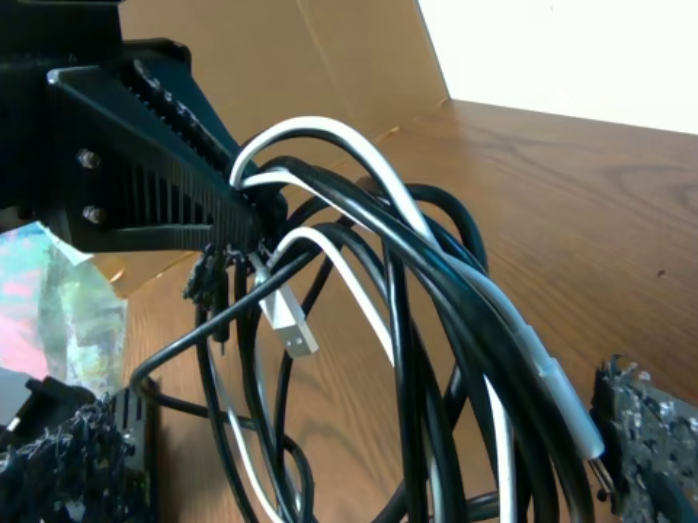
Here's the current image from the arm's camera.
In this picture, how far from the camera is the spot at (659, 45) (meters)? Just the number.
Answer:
0.543
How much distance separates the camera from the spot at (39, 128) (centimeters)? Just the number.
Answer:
15.0
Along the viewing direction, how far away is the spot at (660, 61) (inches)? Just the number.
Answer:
21.8
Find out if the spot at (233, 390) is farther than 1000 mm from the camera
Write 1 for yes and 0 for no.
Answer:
0
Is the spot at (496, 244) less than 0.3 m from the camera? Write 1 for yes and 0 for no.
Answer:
0
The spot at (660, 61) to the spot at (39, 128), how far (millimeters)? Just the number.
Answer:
644
